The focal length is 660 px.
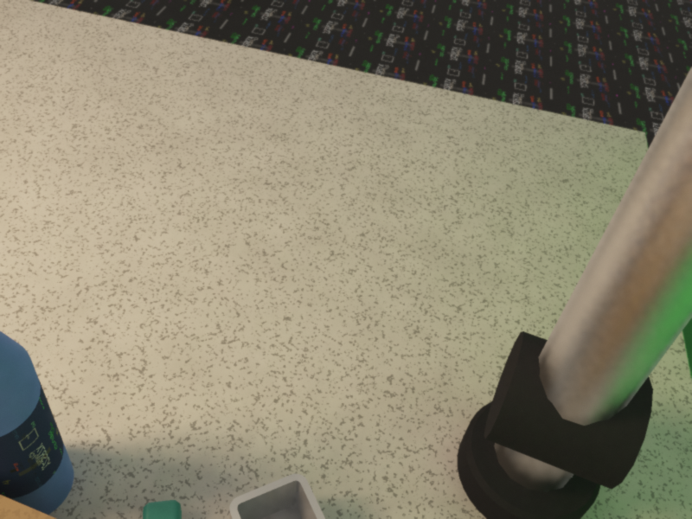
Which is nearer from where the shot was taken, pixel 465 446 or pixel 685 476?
pixel 465 446

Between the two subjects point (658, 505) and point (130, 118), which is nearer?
point (658, 505)

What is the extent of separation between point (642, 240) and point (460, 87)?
1917 millimetres

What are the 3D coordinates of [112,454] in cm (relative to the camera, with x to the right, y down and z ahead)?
(-18.0, 15.0, 51.0)

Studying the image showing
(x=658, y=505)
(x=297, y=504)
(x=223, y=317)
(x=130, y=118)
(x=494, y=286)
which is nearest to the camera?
(x=297, y=504)

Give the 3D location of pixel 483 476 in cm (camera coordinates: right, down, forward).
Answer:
(10.3, 16.2, 49.4)

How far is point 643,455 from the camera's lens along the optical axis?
1.843ft

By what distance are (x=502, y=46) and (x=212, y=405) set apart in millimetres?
2156

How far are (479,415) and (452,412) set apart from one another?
4.3 cm

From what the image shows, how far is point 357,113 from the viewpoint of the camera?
34.47 inches

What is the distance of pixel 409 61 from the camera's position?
2.235 metres

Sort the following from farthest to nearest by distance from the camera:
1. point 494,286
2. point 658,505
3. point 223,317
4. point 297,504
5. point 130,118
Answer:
point 130,118 → point 494,286 → point 223,317 → point 658,505 → point 297,504

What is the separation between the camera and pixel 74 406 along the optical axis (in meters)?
0.535

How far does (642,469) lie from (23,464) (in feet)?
1.553

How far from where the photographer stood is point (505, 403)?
43.4 cm

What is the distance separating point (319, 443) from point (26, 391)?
0.233 meters

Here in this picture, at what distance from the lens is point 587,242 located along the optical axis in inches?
29.37

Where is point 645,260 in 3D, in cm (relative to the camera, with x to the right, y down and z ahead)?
(15.2, 0.1, 33.5)

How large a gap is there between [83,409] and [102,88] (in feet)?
1.563

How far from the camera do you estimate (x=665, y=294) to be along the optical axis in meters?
0.340

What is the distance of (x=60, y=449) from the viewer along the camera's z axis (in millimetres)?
456

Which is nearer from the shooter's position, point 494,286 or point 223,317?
point 223,317

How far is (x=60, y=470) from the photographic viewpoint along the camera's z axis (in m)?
0.461
